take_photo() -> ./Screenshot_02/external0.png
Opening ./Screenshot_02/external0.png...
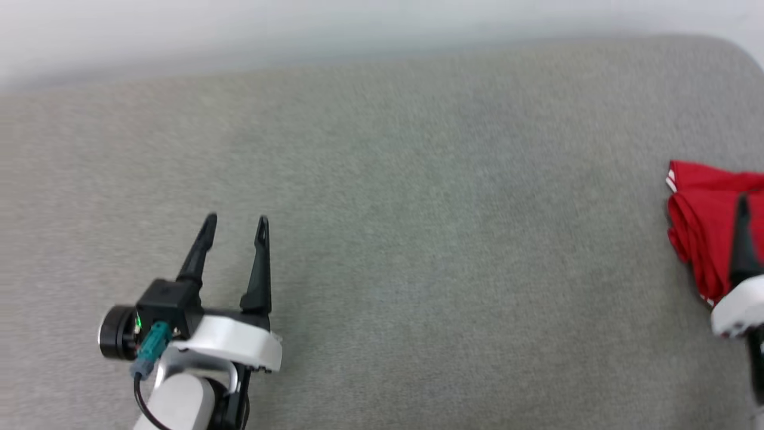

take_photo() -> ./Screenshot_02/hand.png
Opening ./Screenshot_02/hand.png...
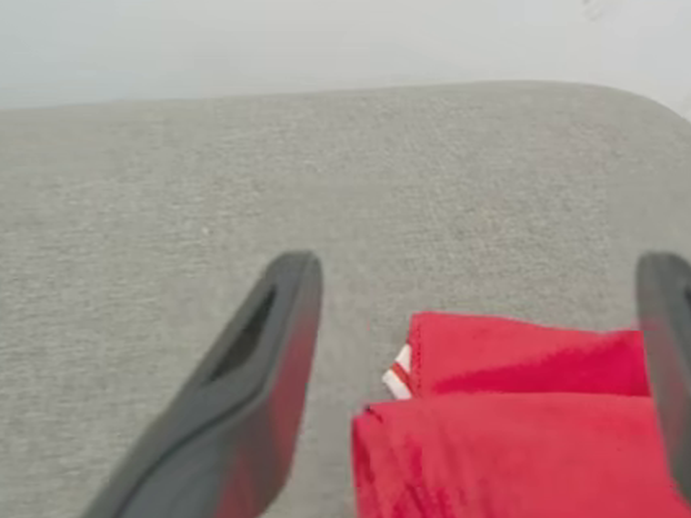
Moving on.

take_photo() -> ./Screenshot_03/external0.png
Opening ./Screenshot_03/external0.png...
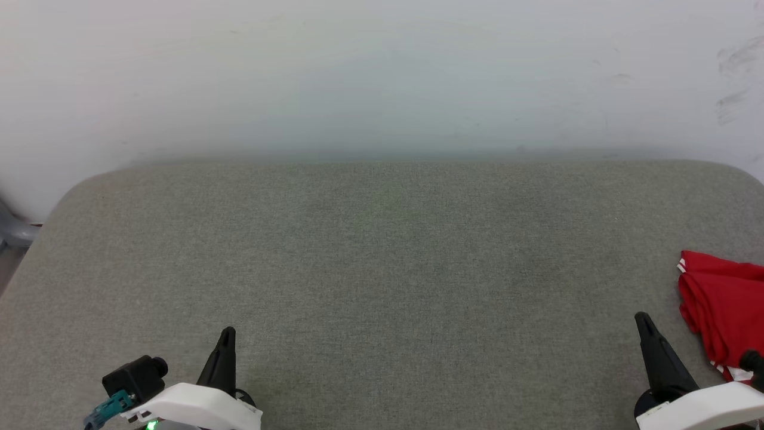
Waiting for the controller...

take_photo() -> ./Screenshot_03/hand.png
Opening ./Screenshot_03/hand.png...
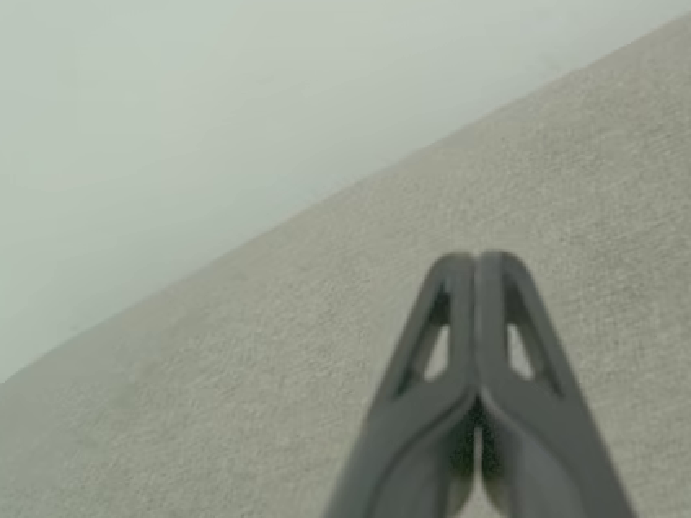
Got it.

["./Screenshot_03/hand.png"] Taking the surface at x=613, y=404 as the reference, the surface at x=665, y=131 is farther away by 90 mm.
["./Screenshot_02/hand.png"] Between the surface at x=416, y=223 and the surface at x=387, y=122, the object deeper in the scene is the surface at x=387, y=122.
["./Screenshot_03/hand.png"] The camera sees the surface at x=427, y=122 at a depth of 706 mm.
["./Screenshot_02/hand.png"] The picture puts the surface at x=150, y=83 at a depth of 584 mm.
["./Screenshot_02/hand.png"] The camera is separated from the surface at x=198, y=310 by 294 mm.
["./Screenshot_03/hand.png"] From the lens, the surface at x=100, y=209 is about 864 mm away.
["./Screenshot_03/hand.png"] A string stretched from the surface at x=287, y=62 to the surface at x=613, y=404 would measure 513 mm.
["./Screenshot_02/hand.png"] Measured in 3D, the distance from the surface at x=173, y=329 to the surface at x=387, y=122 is 171 mm.
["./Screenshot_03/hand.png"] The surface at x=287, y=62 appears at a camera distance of 700 mm.
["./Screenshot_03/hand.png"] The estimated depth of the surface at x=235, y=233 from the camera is 851 mm.
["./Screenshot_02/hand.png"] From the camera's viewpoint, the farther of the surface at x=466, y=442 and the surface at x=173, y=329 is the surface at x=173, y=329.
